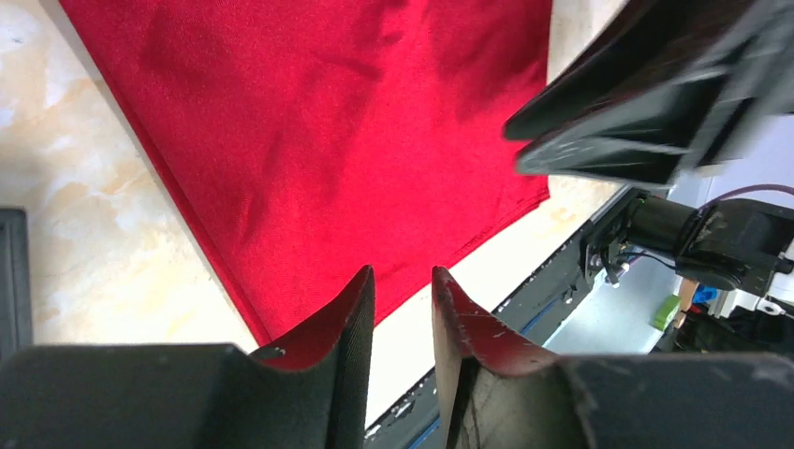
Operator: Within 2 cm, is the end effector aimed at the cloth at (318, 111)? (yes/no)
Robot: no
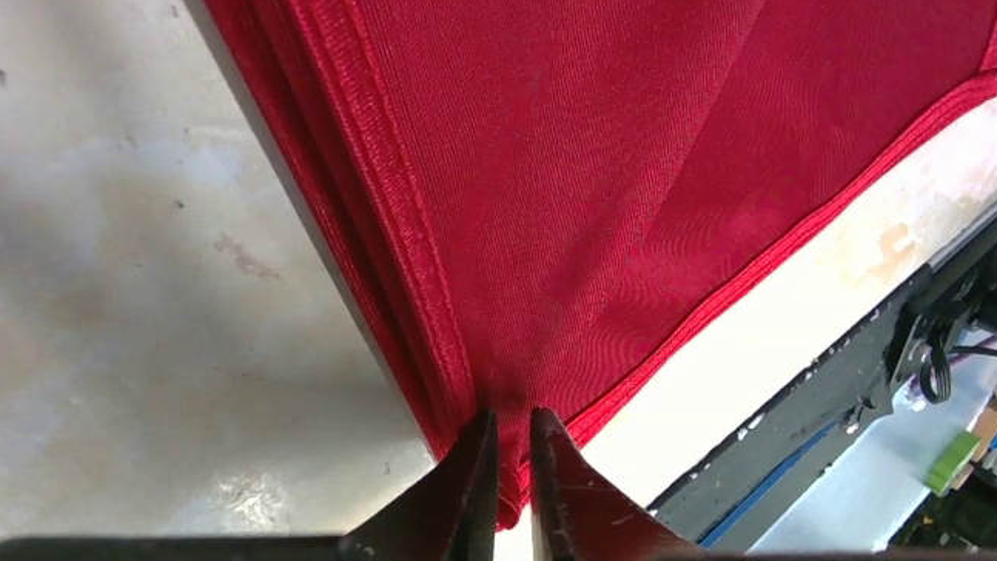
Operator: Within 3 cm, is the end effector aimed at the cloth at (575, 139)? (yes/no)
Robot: no
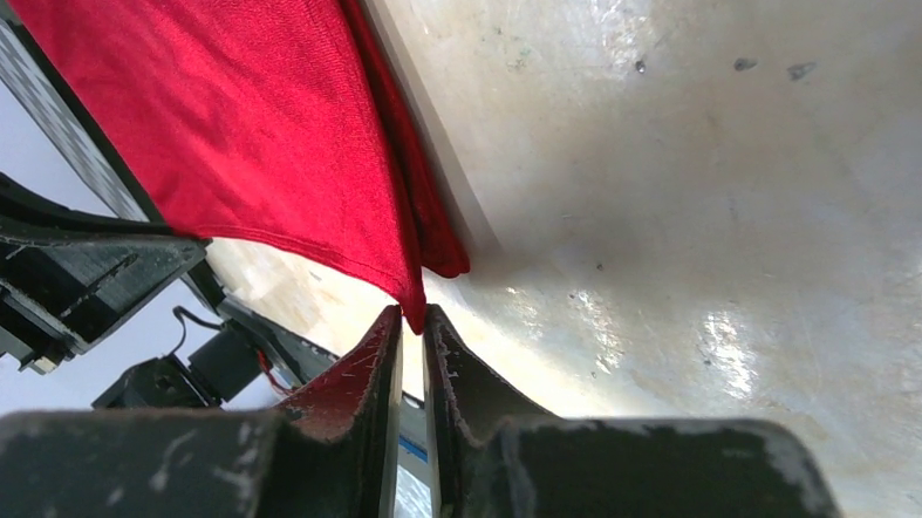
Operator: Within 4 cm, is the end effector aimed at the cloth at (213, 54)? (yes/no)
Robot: no
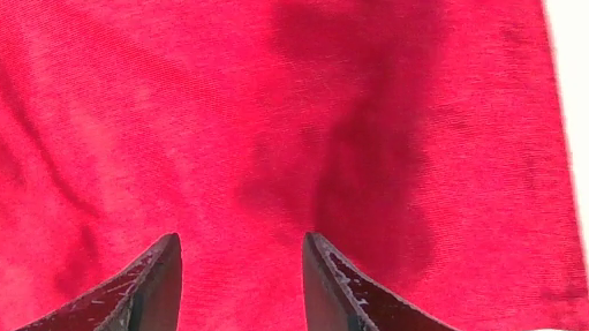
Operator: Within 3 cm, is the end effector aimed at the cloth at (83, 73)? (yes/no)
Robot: no
